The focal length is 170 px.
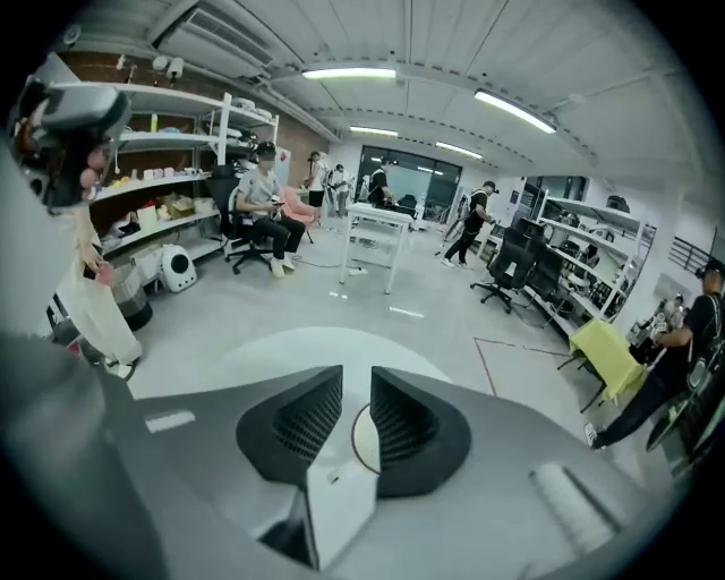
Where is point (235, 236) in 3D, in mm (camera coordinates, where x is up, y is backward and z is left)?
(534, -1578, 1356)

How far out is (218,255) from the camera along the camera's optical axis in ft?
6.624

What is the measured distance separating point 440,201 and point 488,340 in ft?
17.871

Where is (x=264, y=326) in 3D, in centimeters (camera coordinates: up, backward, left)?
(-31.6, -119.9, 73.7)

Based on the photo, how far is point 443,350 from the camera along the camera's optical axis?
1.278 meters

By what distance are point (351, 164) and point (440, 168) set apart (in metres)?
3.035

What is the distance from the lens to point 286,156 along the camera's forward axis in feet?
8.715

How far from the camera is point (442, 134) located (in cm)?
334.9

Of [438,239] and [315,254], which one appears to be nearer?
[315,254]

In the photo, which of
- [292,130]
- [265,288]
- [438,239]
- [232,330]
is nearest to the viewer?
[232,330]

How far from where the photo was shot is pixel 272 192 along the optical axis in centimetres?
163.8

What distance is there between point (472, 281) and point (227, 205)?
3.648 metres

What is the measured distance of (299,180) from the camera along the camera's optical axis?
421.5 centimetres

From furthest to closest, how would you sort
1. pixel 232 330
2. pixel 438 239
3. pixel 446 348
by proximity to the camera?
pixel 438 239
pixel 446 348
pixel 232 330

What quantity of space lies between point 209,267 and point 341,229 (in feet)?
9.201

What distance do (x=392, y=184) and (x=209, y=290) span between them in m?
5.942

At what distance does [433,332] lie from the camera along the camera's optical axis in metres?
1.442

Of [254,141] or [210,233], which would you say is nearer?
[254,141]

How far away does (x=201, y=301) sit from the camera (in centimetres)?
125.0

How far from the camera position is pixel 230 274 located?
1684mm

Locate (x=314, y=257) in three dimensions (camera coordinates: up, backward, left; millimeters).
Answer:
(395, -2365, 655)

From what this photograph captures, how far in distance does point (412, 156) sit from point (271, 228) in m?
5.648

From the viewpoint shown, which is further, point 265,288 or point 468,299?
point 468,299
